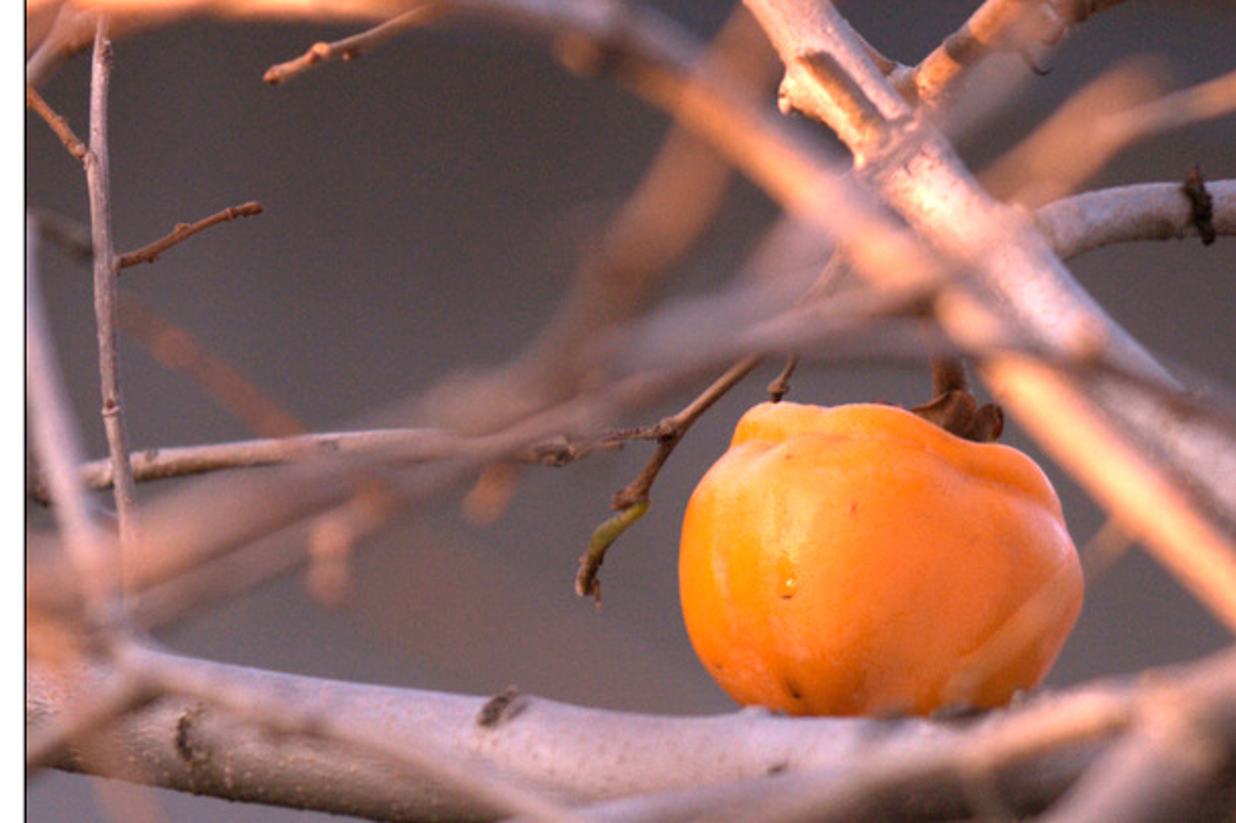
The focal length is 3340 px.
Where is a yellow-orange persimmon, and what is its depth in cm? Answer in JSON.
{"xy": [874, 564], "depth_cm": 61.1}
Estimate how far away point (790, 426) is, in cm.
63.1
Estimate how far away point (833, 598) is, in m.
0.610
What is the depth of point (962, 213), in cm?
57.4
